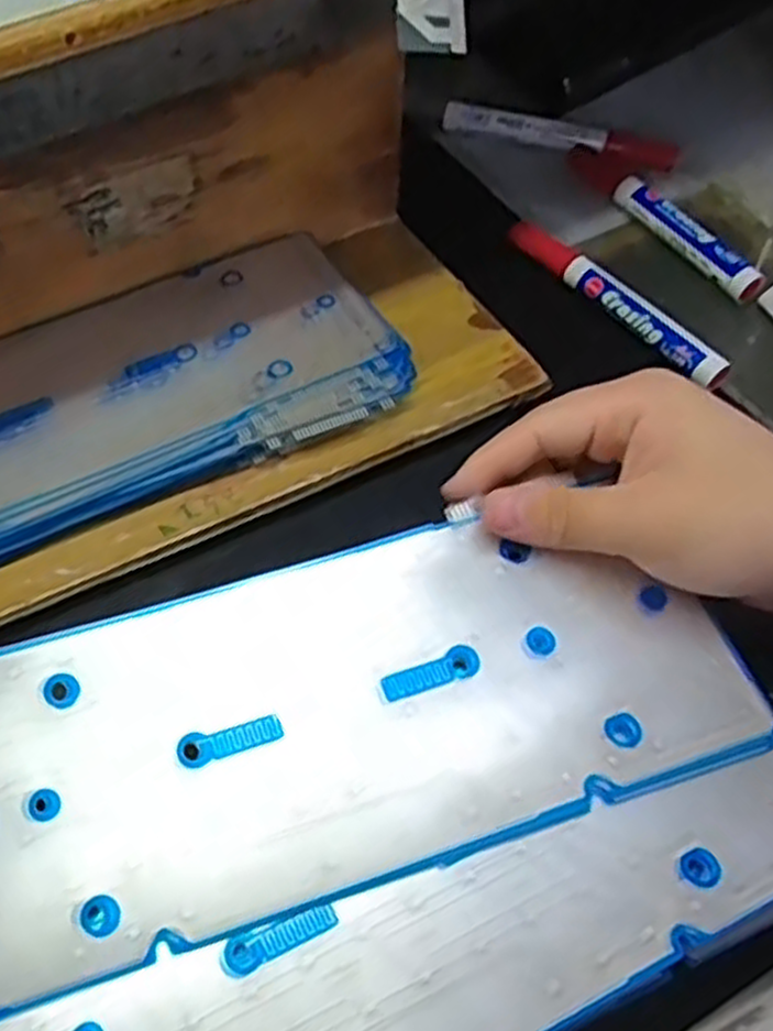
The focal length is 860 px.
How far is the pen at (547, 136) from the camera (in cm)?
52.1
